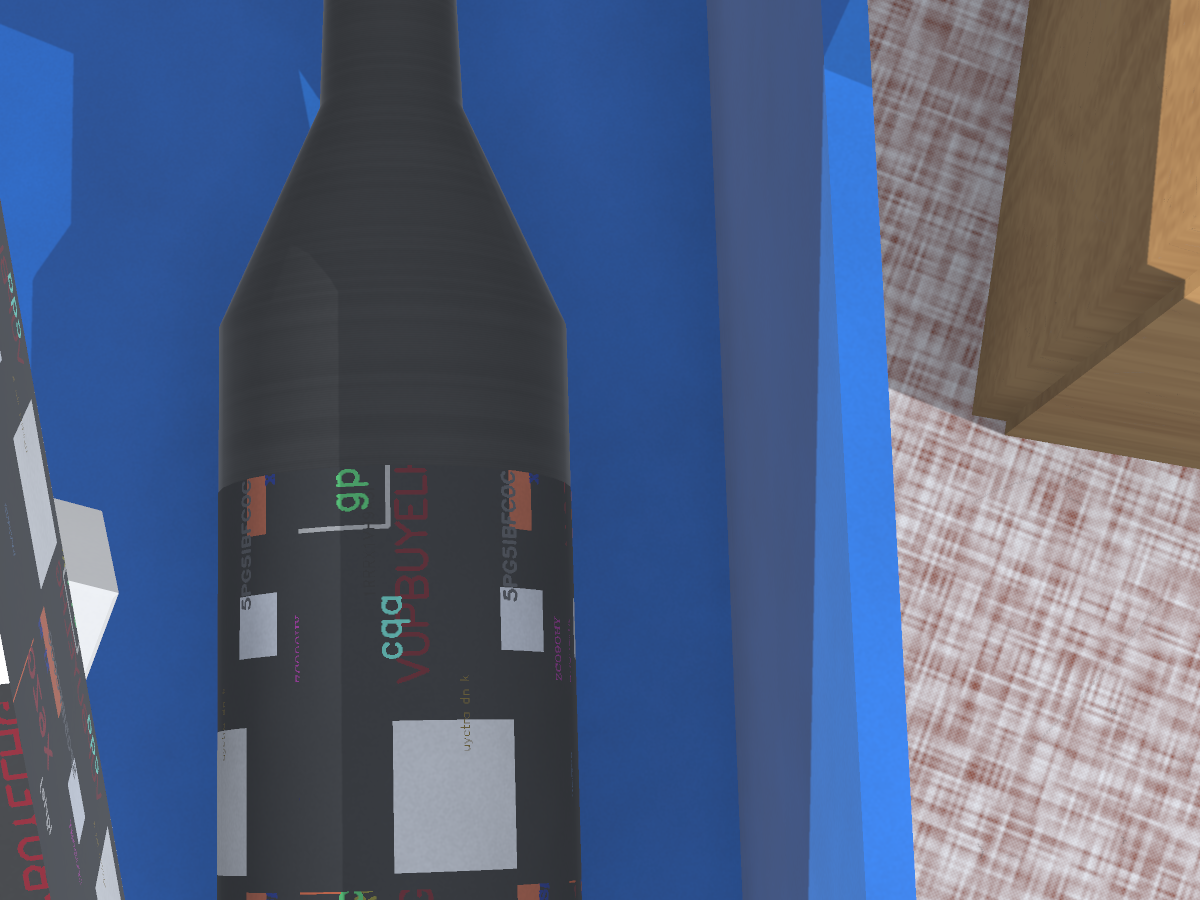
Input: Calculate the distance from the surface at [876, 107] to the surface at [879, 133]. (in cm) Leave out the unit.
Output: 0.7
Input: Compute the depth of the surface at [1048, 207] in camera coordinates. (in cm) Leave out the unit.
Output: 45.2
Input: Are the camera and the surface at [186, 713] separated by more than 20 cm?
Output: yes
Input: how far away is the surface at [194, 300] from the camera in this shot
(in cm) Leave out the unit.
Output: 49.1
